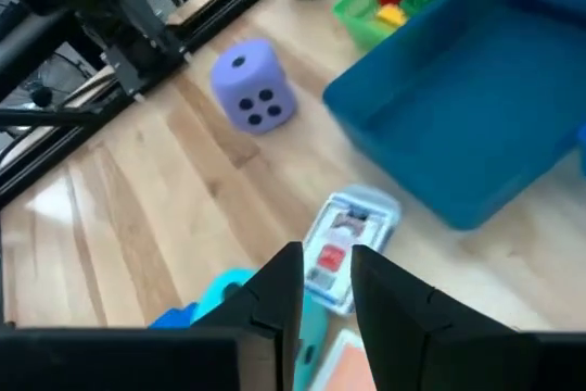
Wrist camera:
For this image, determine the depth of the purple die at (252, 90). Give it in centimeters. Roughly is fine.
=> Depth: 39 cm.
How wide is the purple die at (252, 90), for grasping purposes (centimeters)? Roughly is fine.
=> About 8 cm.
